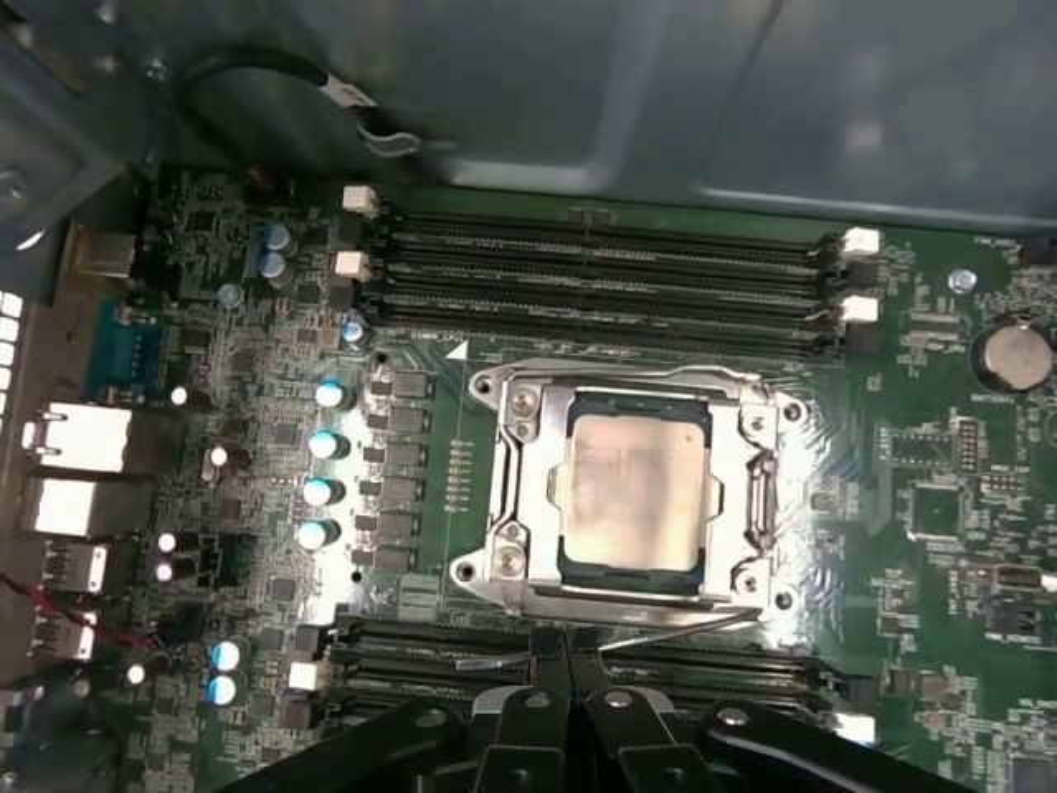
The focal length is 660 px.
The coin battery at (1011, 351): how wide? In inches, please.
Answer:
That'd be about 0.9 inches.
At what distance from the camera does the cpu cover at (526, 479) appear? In inches, please.
Answer:
The cpu cover at (526, 479) sits about 7.5 inches away.
Report the depth value at the coin battery at (1011, 351). In inches, please.
Answer:
The coin battery at (1011, 351) sits about 7.7 inches away.
